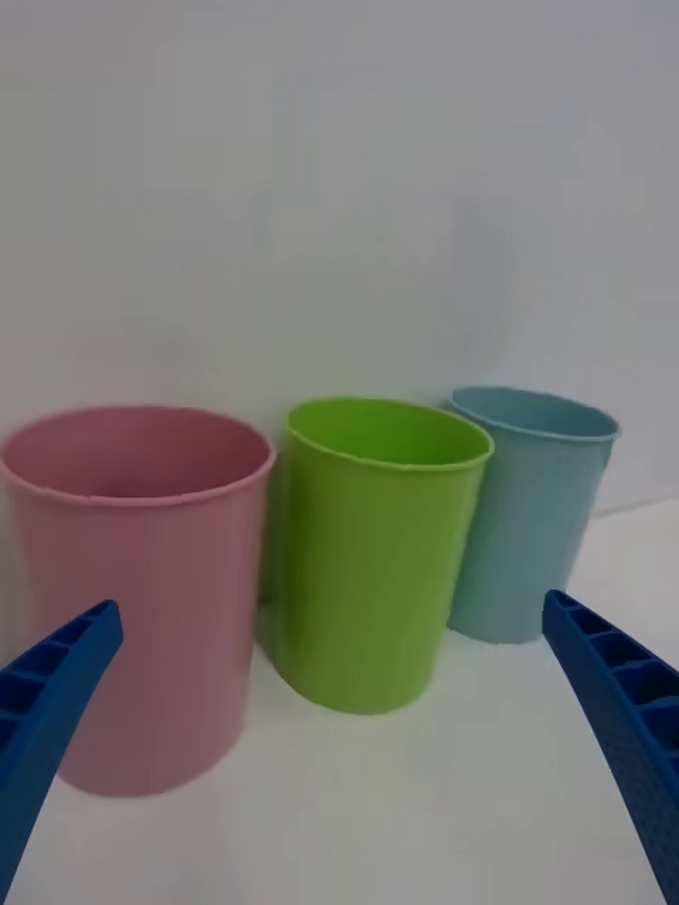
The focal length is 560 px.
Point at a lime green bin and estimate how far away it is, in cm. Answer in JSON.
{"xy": [375, 523], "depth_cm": 38.0}
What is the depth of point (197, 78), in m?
0.361
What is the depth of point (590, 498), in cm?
51.0
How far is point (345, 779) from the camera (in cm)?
39.2
